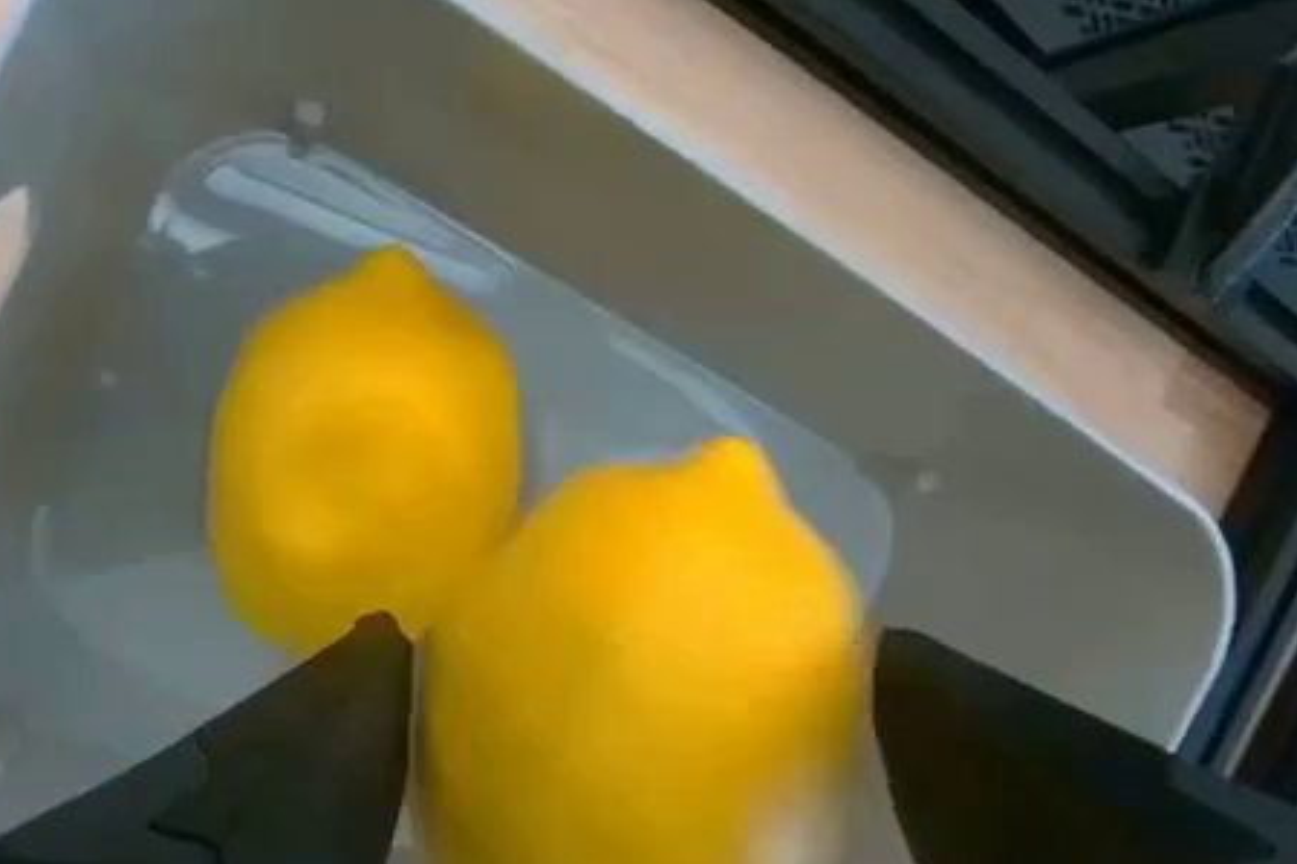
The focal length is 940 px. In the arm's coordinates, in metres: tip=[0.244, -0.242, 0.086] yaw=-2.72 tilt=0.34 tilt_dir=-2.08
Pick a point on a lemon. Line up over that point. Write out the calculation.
Lemon: at (634, 709)
Going straight down, the gripper lands at: (661, 657)
Gap right in the picture ≈ -0.008 m
Gap up in the picture ≈ -0.001 m
Picture right, in the arm's axes = (cos(yaw), sin(yaw)) = (cos(-2.72), sin(-2.72)) = (-0.912, -0.409)
Picture up, in the arm's axes = (-sin(yaw), cos(yaw)) = (0.409, -0.912)
Move = gap right × picture right + gap up × picture up = -0.008 × (-0.912, -0.409) + (-0.001) × (0.409, -0.912) = (0.007, 0.004) m
Goal = tip + move = (0.244, -0.242) + (0.007, 0.004) = (0.251, -0.238) m
Length of the move = √(0.007² + 0.004²) = 0.008 m
Lined up before moving (within 0.02 m)? 0.008 < 0.02, so yes
